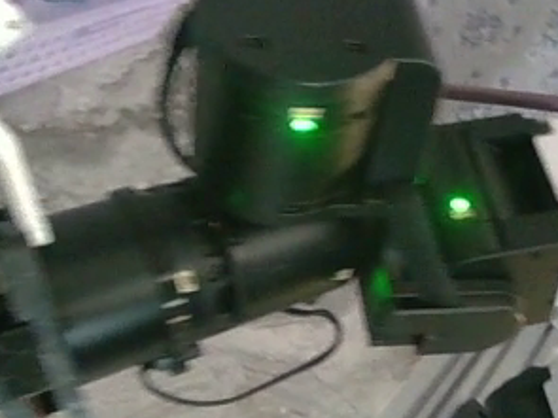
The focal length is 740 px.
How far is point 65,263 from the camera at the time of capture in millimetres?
230

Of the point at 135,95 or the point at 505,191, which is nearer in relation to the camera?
the point at 505,191

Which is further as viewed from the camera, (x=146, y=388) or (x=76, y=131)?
(x=76, y=131)

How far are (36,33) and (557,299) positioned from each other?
377 millimetres

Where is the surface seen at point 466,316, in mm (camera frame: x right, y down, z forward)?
(65, 37, 251)

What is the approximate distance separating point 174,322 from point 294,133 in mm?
78

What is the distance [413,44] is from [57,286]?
0.409 feet

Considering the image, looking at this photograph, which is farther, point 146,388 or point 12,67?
point 12,67

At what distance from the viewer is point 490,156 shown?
277mm

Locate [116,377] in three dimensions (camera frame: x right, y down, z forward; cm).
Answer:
(-10.0, 10.5, 47.4)

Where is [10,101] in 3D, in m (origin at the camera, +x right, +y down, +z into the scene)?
(-0.191, -0.077, 0.566)

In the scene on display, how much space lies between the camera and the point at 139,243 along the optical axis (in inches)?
9.38

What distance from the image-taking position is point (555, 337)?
79.5 centimetres

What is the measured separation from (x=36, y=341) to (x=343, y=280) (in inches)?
4.33

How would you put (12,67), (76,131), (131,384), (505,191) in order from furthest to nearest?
(76,131), (12,67), (131,384), (505,191)

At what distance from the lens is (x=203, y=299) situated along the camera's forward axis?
24.5cm

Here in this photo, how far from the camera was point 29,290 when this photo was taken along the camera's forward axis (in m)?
0.202

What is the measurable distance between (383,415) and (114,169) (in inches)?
11.12

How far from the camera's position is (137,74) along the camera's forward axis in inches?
26.18

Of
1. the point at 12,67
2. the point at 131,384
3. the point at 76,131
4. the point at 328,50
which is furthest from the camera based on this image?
the point at 76,131

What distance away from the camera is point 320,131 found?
205 mm

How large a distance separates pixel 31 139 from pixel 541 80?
48.7 cm

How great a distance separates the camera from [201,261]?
0.242m
